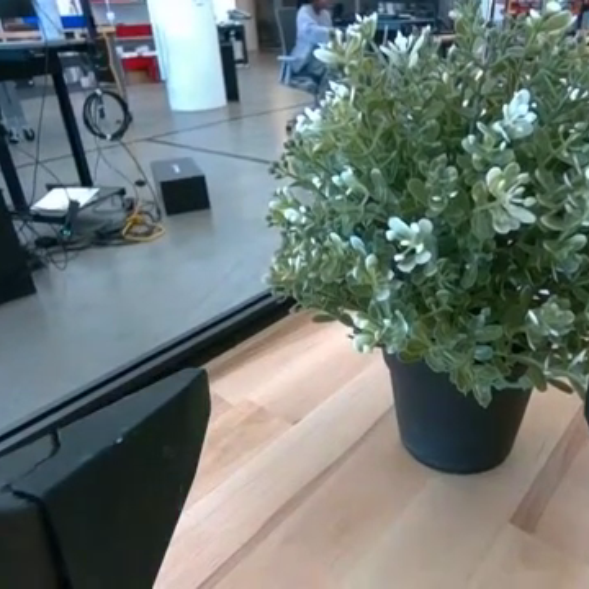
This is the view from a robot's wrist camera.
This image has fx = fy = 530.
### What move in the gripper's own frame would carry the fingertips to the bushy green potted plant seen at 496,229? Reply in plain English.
35 millimetres to the right, 19 millimetres up and 68 millimetres forward, relative to the hand.

